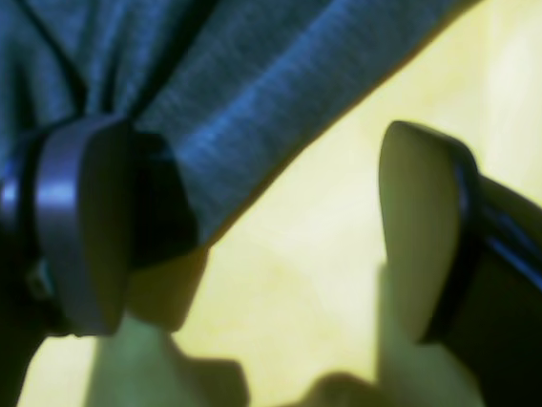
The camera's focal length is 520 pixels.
For this image, determine the depth of the spot at pixel [89, 360]. Give it in millimetres.
Answer: 123 millimeters.
Quick one: depth of the spot at pixel [144, 304]? Give it in millimetres.
Answer: 124 millimeters.
Depth to the spot at pixel [273, 273], please. Give it in millimetres.
Answer: 123 millimeters.
What is the distance between the camera and the spot at pixel [474, 224]? Give it in millimetres.
Answer: 79 millimeters.
